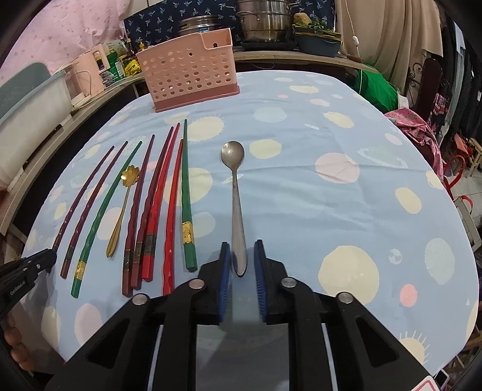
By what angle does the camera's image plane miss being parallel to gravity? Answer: 49 degrees
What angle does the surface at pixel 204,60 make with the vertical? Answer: 1 degree
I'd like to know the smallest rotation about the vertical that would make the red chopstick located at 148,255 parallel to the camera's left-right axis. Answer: 89 degrees
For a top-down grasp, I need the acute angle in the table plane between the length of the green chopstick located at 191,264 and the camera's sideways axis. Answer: 80 degrees
